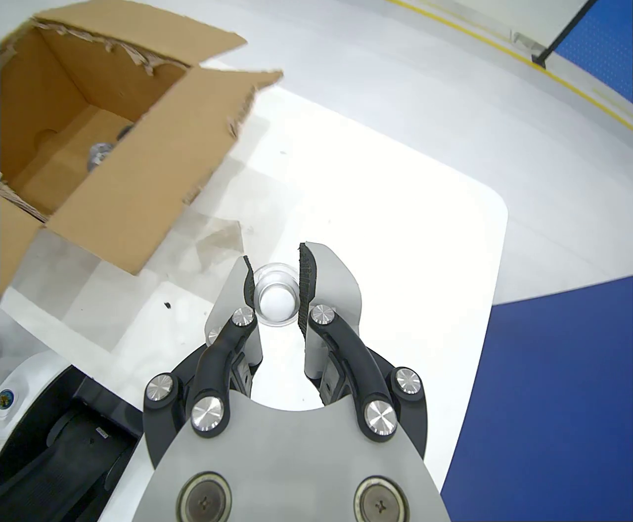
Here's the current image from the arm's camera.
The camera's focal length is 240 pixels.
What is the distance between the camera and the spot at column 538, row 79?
About 183.1 cm
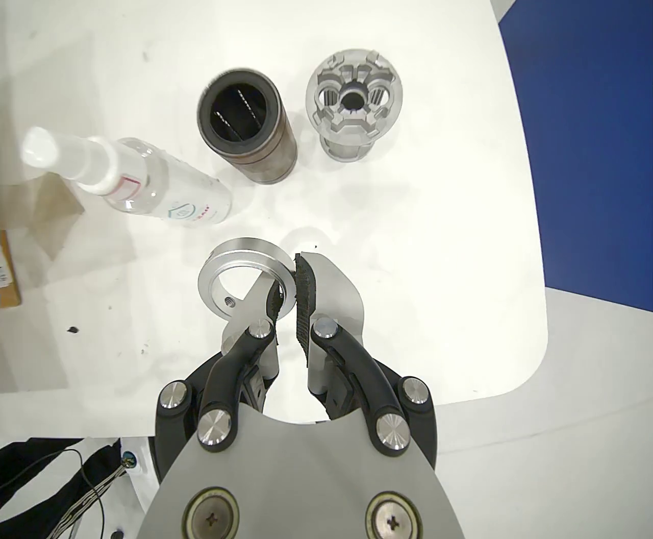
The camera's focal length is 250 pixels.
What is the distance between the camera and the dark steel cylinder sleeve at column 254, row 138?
About 13.6 cm
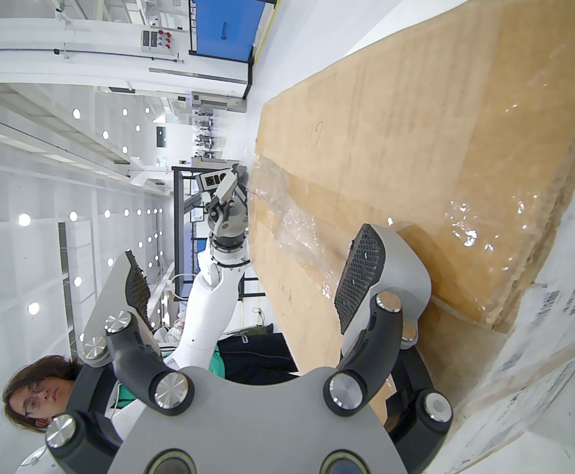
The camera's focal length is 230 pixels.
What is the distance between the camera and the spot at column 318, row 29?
About 181.0 cm
